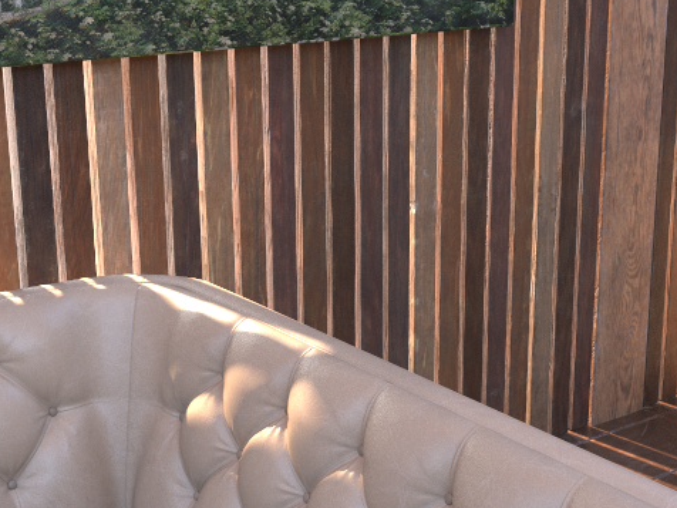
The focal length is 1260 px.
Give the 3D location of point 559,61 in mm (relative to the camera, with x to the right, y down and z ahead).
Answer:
(659, -572, 3769)

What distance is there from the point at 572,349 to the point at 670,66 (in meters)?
0.96

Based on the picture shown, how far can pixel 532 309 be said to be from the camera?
3.94m

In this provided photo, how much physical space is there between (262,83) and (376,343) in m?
0.84

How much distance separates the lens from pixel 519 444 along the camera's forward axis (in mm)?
1975

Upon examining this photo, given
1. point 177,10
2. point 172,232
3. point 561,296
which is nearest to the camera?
point 177,10

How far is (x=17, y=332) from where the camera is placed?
2.70 m

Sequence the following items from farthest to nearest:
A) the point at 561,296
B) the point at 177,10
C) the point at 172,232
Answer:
the point at 561,296, the point at 172,232, the point at 177,10

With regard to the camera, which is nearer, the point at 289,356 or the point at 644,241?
the point at 289,356

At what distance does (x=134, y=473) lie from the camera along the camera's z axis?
280 cm

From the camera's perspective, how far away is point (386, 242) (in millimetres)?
3538

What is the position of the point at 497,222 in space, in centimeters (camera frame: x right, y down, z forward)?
(47, -9, 376)

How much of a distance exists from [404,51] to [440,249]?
595 millimetres

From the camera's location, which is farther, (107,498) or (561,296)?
(561,296)

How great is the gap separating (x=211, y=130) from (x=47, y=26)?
53 centimetres

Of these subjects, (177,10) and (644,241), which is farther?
(644,241)

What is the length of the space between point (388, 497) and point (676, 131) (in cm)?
245

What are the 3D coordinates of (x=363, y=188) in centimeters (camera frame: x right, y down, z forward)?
(7, -18, 344)

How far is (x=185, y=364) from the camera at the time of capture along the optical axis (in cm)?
266

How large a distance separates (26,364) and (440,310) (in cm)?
140

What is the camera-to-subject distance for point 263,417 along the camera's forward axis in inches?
96.7

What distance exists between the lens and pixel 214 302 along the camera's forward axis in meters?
2.71

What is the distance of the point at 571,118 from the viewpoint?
3850mm
